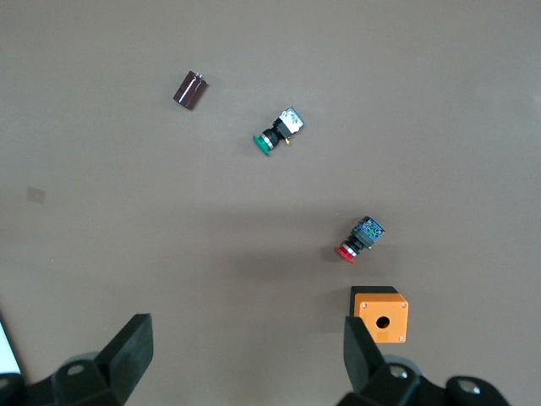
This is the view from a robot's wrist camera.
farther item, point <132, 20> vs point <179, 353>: Point <179, 353>.
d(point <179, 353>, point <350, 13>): 644 millimetres.
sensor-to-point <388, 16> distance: 503 millimetres.
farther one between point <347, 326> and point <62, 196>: Point <62, 196>.
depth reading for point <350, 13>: 503 millimetres.
